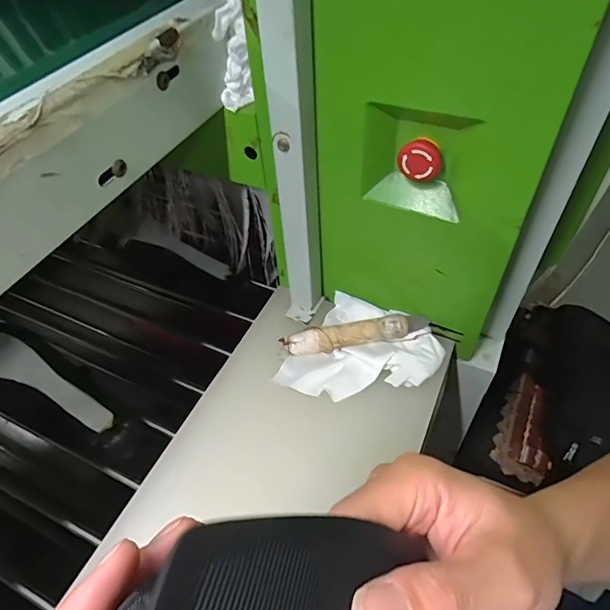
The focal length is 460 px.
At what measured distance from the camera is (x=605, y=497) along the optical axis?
0.894ft

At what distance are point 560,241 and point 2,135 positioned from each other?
0.550 m

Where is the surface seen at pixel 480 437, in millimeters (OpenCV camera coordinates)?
(278, 209, 731)

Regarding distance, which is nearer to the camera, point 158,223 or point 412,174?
point 412,174

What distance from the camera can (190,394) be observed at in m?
0.590

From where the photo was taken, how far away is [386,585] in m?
0.168

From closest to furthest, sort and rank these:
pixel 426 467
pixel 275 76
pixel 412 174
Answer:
pixel 426 467 → pixel 275 76 → pixel 412 174

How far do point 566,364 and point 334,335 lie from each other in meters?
0.454

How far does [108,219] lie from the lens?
25.73 inches

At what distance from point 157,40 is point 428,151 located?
235mm

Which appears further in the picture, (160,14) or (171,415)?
(171,415)

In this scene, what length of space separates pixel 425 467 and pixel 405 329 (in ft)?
1.062

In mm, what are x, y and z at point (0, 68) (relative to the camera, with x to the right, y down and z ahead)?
(-402, -312, 610)

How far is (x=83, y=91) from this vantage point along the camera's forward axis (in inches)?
12.09

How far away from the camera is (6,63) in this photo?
0.601 metres

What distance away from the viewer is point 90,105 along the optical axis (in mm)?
313

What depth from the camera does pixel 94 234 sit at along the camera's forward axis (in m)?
0.653

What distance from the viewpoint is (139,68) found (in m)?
0.339

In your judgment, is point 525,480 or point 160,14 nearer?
point 160,14

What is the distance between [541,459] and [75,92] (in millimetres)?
720

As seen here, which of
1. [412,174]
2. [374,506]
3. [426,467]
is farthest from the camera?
[412,174]

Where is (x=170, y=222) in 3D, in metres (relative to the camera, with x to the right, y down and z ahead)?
(-0.184, -0.113, 0.631)

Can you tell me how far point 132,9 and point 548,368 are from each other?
29.58 inches
